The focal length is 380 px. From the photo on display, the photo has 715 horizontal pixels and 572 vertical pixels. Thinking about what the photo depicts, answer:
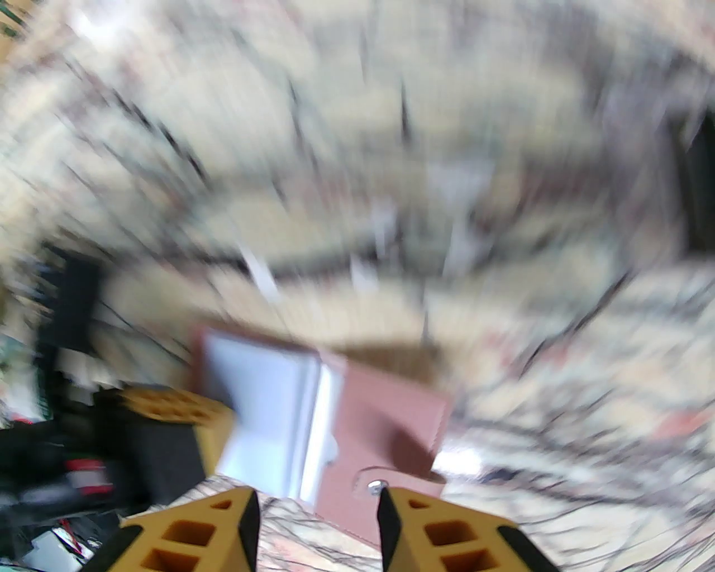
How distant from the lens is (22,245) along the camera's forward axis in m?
0.276

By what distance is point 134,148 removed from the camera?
234mm

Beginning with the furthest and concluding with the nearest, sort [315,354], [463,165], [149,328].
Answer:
[149,328] > [315,354] > [463,165]

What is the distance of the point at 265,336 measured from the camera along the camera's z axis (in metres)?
0.215

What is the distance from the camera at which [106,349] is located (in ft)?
0.813

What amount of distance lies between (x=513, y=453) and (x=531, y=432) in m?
0.016

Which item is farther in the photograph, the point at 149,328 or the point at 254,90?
the point at 149,328

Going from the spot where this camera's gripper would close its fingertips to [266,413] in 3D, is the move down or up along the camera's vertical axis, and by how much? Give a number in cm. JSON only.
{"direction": "down", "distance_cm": 2.2}

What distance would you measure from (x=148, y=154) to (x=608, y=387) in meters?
0.337

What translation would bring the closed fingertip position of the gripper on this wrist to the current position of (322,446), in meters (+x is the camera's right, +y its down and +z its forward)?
(-0.002, 0.040, 0.108)

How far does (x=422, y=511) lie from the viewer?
7.0 cm

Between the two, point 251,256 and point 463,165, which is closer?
point 463,165

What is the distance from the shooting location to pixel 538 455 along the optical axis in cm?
17.7

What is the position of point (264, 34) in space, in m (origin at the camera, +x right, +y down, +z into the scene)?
(-0.039, -0.172, 0.207)

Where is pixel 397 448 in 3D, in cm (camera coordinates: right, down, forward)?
(3.7, 8.0, 17.3)

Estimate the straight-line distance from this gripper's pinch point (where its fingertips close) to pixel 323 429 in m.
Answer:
0.111

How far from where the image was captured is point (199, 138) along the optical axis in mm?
220

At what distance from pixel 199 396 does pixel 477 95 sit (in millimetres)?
239

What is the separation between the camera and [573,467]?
0.171m

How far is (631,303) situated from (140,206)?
12.74 inches

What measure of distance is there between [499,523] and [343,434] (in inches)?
5.40

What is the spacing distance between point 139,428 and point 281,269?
4.53 inches

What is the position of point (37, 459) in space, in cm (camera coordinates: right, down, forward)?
(-13.1, 7.8, 11.7)

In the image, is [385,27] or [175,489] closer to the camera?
[175,489]

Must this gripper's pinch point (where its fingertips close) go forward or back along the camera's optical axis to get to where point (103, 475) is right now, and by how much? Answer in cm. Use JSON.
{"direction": "forward", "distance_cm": 3.3}

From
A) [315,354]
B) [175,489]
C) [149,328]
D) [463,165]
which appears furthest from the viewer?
[149,328]

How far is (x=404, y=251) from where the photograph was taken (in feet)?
0.635
